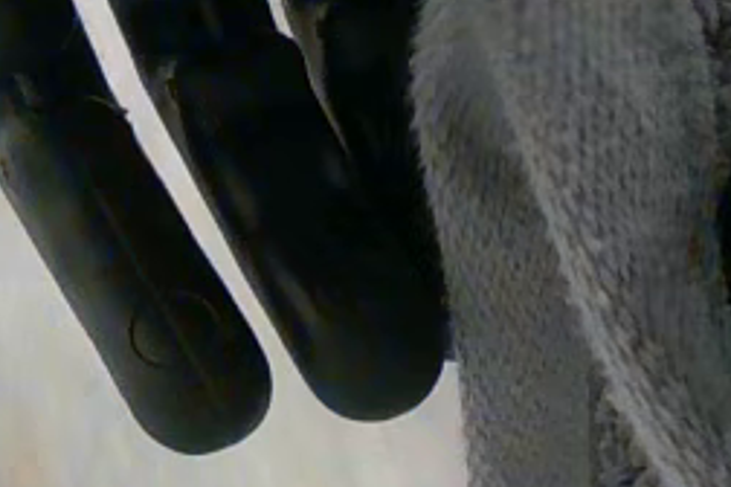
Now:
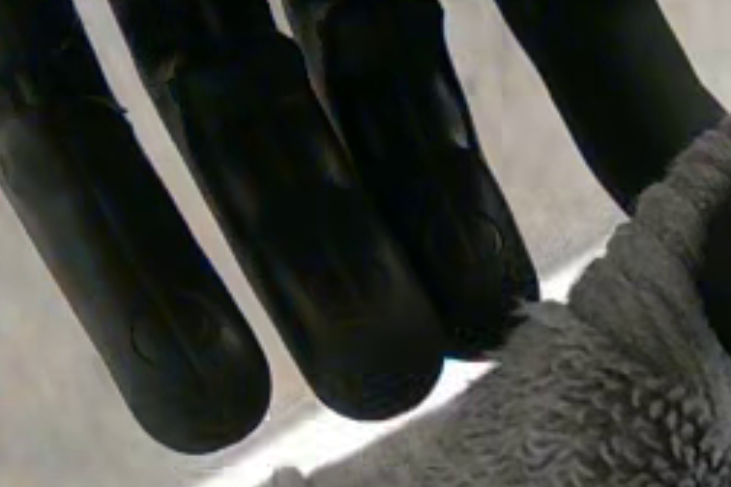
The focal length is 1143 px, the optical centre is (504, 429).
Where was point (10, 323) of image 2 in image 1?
out of view
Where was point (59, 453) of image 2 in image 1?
out of view
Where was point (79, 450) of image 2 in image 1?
out of view
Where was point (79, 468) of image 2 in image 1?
out of view
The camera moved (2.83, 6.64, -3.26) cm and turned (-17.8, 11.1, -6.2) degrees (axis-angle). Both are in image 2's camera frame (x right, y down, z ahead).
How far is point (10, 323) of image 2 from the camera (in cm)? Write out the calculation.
In image 1: out of view, so can't triangulate
Depth by eye ~ 68.3 cm
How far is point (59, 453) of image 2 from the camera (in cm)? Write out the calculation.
In image 1: out of view, so can't triangulate
Depth by eye ~ 72.9 cm
